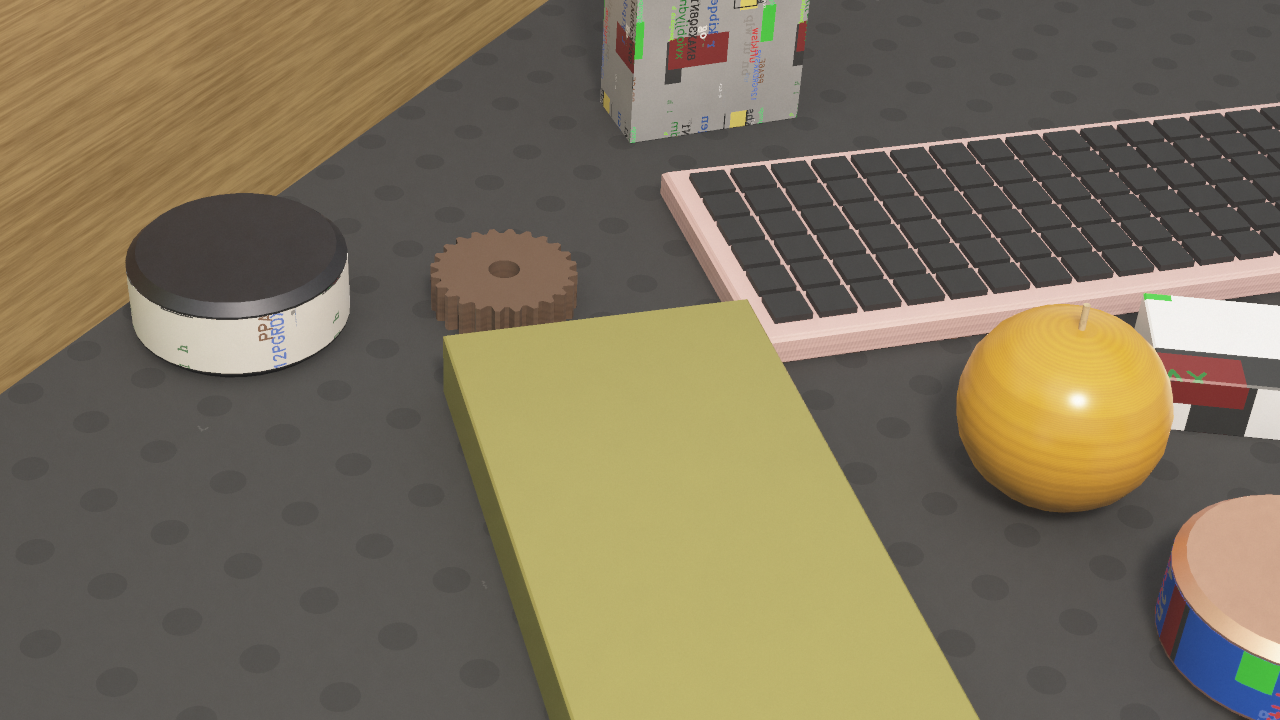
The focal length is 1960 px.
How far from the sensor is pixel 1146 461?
683mm

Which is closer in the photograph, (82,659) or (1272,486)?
(82,659)

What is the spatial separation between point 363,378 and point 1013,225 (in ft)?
0.935

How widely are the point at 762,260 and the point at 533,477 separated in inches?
7.03

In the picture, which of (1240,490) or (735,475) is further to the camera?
(1240,490)

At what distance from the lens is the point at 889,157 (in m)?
0.883

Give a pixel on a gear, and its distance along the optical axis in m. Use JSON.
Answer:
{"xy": [502, 282], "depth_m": 0.784}

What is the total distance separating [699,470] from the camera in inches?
26.74

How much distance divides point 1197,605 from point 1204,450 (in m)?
0.129

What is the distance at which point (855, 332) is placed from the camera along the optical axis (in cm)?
77.7

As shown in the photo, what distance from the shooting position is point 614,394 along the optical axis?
28.00 inches

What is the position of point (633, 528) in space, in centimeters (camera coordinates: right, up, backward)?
(-0.2, -5.6, -65.3)

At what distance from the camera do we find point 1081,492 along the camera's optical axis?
68.1 centimetres

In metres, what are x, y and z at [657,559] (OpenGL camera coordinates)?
(0.006, -0.065, -0.642)

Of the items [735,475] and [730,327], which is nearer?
[735,475]

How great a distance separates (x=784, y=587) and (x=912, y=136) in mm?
353

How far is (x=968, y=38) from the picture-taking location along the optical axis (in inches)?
39.77

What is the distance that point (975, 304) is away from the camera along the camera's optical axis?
793 mm
